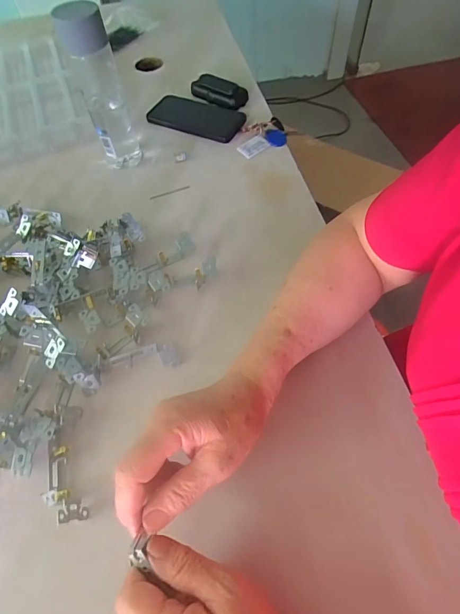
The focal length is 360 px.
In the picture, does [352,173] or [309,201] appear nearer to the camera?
[309,201]

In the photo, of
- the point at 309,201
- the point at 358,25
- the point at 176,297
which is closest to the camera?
the point at 176,297

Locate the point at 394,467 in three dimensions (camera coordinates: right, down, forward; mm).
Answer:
(154, 150, 338)

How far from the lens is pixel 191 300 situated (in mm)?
444

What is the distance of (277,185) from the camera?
0.53 m

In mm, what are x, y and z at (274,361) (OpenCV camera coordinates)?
(39, 48, 317)

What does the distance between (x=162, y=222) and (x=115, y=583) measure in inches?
15.84

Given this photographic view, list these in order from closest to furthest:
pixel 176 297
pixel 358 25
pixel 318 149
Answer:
pixel 176 297 → pixel 318 149 → pixel 358 25

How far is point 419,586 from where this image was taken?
28.8 cm

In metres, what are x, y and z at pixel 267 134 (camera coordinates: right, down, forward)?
(0.062, -0.287, 0.600)

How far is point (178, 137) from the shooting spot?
2.039ft

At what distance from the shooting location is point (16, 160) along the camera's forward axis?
1.975ft

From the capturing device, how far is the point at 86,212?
20.93 inches

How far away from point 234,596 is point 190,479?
0.244 ft

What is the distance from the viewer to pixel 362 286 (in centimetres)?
36.0

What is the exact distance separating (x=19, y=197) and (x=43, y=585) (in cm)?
52.9

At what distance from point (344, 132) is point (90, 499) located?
2.15 m

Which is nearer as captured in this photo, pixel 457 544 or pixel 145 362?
pixel 457 544

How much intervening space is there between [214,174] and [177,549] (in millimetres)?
484

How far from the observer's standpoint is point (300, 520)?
324mm

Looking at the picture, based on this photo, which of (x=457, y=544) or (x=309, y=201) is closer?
(x=457, y=544)

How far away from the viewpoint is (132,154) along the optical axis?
0.59m

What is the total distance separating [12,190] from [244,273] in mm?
415
